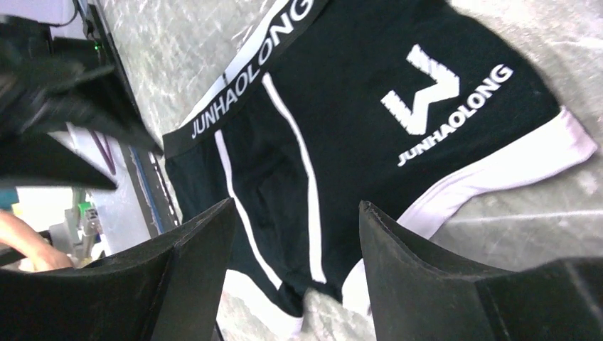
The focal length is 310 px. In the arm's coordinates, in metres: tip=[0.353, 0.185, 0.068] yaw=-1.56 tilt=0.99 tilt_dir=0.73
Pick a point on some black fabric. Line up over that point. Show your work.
Black fabric: at (338, 69)
Going straight down, the gripper lands at: (351, 190)
Error right in the image ~ -0.014 m
Error up in the image ~ 0.069 m
Image right, in the arm's axes = (cos(yaw), sin(yaw)) = (cos(-1.56), sin(-1.56)) = (0.011, -1.000)
Image up, in the arm's axes = (-sin(yaw), cos(yaw)) = (1.000, 0.011)
Move = error right * image right + error up * image up = -0.014 * (0.011, -1.000) + 0.069 * (1.000, 0.011) = (0.069, 0.015) m
Target = tip + move = (0.353, 0.185) + (0.069, 0.015) = (0.422, 0.200) m
Distance to move = sqrt(0.069**2 + 0.015**2) = 0.071 m
Lined up to begin with (within 0.02 m)? 0.071 >= 0.02, so no
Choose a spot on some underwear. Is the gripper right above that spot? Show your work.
Underwear: at (398, 115)
Going straight down, the gripper lands at: (351, 190)
Error right in the image ~ 0.026 m
Error up in the image ~ 0.044 m
Image right, in the arm's axes = (cos(yaw), sin(yaw)) = (cos(-1.56), sin(-1.56)) = (0.011, -1.000)
Image up, in the arm's axes = (-sin(yaw), cos(yaw)) = (1.000, 0.011)
Move = error right * image right + error up * image up = 0.026 * (0.011, -1.000) + 0.044 * (1.000, 0.011) = (0.044, -0.026) m
Target = tip + move = (0.353, 0.185) + (0.044, -0.026) = (0.397, 0.159) m
Distance to move = sqrt(0.044**2 + (-0.026)**2) = 0.051 m
Lined up (within 0.02 m)? 0.051 >= 0.02, so no
